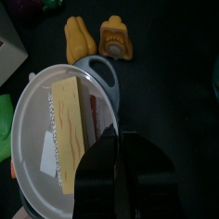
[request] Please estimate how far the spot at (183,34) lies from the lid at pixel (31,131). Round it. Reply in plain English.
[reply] About 0.21 m apart.
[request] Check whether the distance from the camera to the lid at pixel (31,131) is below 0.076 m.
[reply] no
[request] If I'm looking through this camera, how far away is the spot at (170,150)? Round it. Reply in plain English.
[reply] Its depth is about 0.19 m.
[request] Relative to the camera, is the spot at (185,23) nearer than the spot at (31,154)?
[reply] no
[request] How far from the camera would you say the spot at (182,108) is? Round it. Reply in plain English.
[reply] 0.19 m from the camera.
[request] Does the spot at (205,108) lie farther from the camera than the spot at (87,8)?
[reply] no
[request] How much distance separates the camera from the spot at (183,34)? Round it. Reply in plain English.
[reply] 0.20 m.
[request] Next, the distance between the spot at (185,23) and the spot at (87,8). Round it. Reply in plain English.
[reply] Just about 0.14 m.
